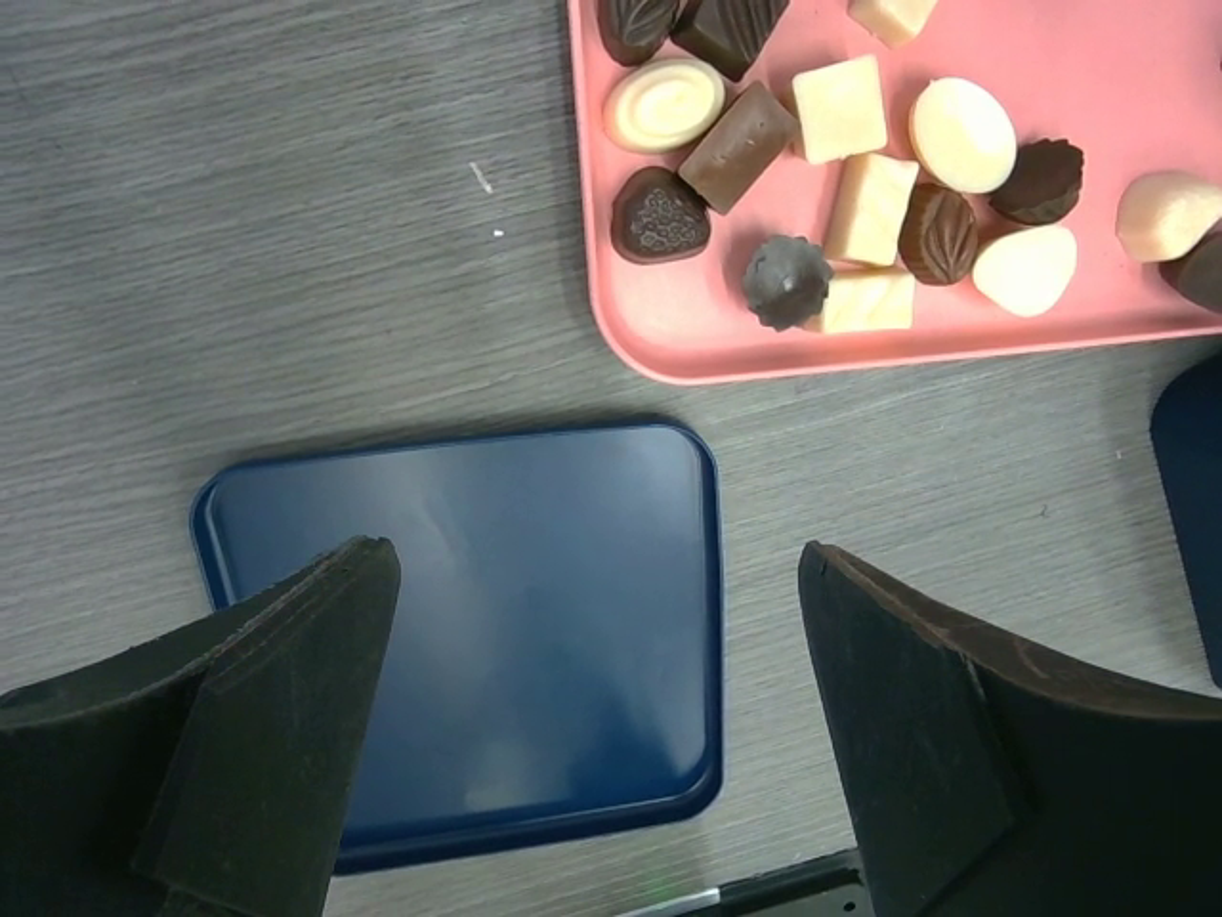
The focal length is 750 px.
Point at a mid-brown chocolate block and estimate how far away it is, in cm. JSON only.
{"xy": [757, 128], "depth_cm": 22.7}
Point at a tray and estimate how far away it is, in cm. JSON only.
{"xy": [1117, 77], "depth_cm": 25.4}
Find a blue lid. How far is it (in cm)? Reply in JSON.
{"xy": [548, 698], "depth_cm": 31.0}
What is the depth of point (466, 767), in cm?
31.6
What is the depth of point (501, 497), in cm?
27.7
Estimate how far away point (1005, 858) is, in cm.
7.4
